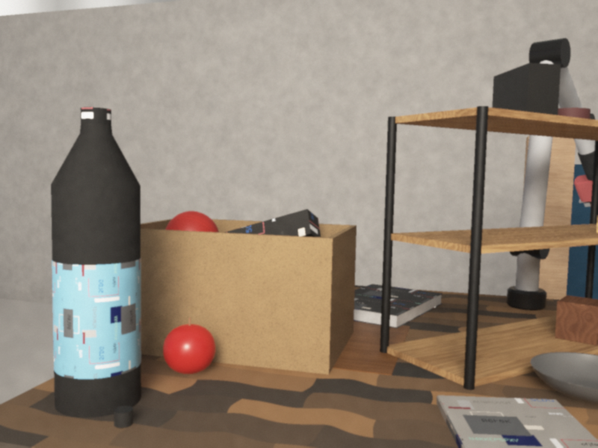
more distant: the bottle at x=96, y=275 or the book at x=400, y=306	the book
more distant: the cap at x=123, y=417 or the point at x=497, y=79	the point at x=497, y=79
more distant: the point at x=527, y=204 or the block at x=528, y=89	the point at x=527, y=204
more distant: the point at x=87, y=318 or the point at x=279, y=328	the point at x=279, y=328
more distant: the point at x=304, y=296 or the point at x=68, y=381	the point at x=304, y=296
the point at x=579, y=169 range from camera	230.2 centimetres
